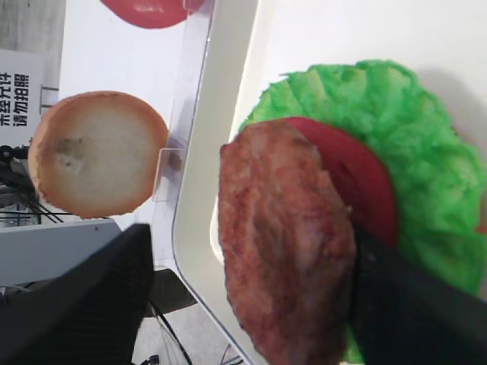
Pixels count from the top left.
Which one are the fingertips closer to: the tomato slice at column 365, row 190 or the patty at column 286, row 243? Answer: the patty
